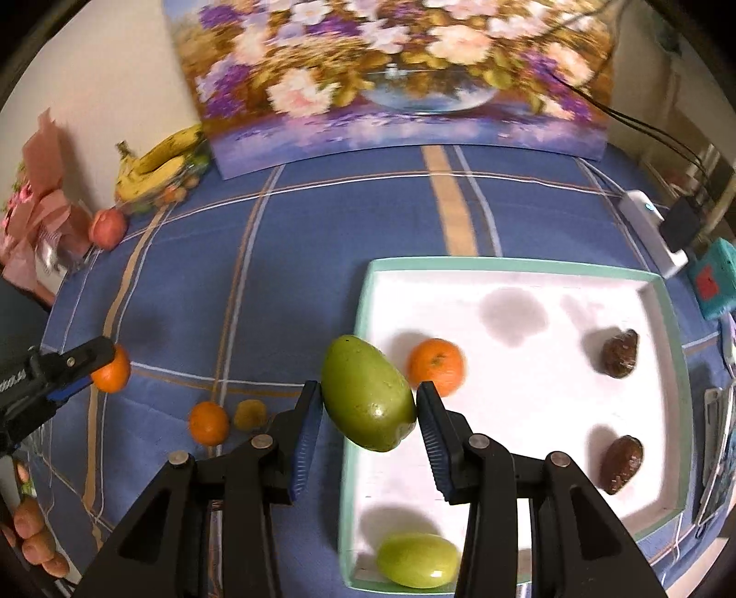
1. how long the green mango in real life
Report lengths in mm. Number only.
49
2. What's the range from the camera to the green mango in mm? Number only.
104
